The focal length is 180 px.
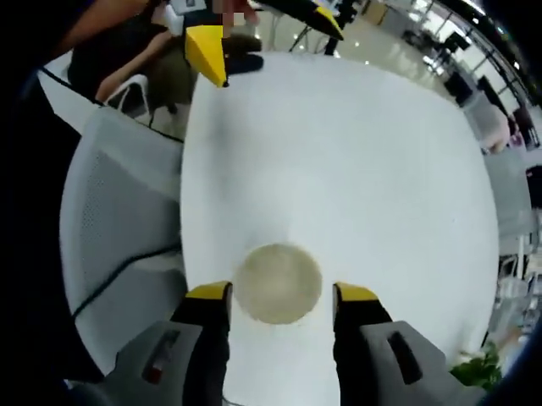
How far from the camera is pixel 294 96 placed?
1.009 ft

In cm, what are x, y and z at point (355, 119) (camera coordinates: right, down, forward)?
(15.2, -17.5, 31.2)

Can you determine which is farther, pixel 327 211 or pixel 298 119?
pixel 298 119

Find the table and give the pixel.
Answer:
(356, 169)

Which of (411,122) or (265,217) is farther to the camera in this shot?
(411,122)

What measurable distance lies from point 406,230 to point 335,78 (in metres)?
0.374

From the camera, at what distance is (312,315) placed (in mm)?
231

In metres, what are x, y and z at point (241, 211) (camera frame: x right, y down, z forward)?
(-0.055, 0.009, 0.252)

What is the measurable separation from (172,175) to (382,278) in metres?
0.395

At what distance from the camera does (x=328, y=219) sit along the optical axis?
0.264 meters

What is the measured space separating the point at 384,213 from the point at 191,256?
0.319 metres

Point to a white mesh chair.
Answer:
[118,211]

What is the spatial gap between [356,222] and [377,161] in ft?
0.427

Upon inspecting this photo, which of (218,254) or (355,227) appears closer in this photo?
(218,254)

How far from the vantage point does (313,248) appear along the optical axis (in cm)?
25.3

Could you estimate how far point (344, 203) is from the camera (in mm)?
272

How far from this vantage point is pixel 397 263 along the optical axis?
262mm

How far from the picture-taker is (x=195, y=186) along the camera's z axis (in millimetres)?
252

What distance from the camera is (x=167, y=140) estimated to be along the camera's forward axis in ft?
0.782
